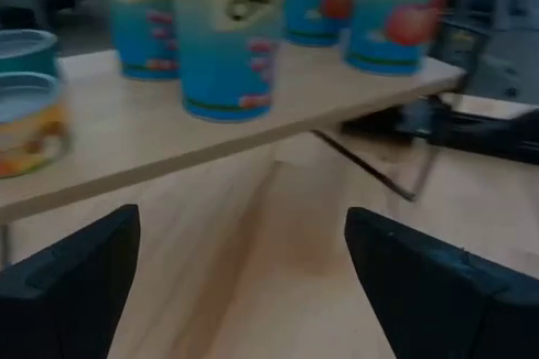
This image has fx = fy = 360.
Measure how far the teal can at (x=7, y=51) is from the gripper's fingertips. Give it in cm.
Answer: It's 25.2 centimeters.
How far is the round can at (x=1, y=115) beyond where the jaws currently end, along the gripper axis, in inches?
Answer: 3.6 inches more.
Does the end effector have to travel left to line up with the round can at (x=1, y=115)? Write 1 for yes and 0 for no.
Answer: 1
